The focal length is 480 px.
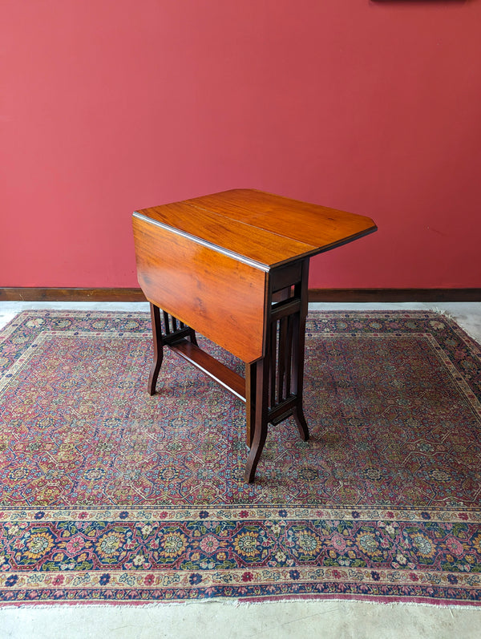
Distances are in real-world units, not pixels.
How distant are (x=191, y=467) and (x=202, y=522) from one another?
0.26m

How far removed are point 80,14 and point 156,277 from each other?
1640mm

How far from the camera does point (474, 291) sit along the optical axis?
3.07 m

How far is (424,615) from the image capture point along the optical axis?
1355 mm

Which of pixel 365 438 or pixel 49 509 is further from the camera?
pixel 365 438

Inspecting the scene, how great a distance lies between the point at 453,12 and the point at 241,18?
109 centimetres

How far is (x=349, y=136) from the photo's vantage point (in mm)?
2717

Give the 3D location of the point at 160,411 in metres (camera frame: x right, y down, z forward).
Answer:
(-0.36, 0.42, 2.16)

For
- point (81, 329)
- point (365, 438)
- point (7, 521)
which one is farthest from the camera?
point (81, 329)

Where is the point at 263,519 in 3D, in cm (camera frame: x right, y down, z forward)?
(8, 68, 164)

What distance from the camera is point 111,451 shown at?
1.93 metres

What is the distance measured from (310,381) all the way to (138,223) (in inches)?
44.2

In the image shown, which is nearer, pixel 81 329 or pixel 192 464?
pixel 192 464

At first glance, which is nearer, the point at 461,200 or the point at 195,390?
the point at 195,390

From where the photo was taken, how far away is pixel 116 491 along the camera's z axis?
175cm

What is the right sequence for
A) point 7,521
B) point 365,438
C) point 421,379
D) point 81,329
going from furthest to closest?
point 81,329 > point 421,379 > point 365,438 > point 7,521

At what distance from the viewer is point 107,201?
2.90 meters

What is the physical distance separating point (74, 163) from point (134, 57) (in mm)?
680

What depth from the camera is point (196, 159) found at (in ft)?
9.17

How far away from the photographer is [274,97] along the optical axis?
8.66 ft

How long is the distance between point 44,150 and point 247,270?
1.99 metres

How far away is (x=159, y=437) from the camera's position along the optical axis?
201 cm

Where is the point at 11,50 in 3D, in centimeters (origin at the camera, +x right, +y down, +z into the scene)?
(-124, -146, 258)
